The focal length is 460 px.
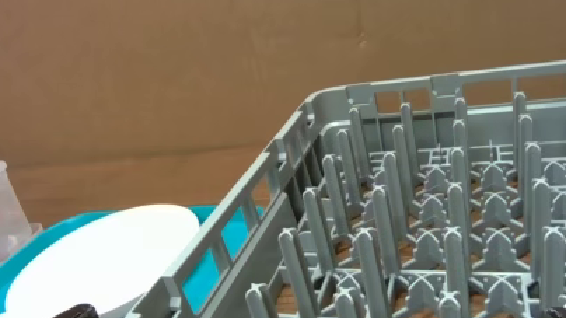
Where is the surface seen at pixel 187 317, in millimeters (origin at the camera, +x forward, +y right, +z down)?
(273, -56, 94)

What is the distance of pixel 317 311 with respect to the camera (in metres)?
0.32

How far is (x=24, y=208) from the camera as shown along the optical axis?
722 mm

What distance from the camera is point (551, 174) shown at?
15.91 inches

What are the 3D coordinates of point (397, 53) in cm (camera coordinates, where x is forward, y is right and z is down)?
(56.9, 14.6, -13.3)

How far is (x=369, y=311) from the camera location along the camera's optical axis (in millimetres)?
291

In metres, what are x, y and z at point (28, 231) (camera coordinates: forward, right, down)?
(0.587, -0.314, 0.091)

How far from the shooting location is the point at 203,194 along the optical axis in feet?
1.96

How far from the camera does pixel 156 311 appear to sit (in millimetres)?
259

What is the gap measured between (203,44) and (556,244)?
0.54m

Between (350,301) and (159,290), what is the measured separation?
0.11 metres

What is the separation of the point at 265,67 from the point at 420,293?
16.52 inches

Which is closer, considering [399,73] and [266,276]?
[266,276]

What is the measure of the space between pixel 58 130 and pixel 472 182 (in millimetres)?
719

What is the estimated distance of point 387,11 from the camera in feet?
1.81

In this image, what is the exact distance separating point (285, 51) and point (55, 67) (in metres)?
0.41

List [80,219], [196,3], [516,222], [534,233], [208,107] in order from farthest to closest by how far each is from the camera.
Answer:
[208,107] > [196,3] > [80,219] > [516,222] > [534,233]

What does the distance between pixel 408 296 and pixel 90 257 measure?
1.085 feet

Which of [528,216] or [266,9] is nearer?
[528,216]

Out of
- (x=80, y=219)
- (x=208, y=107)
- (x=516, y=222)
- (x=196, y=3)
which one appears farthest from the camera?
(x=208, y=107)

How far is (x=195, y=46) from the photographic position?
667 millimetres

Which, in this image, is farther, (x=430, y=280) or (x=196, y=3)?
(x=196, y=3)

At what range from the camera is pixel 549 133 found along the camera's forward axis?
1.396ft
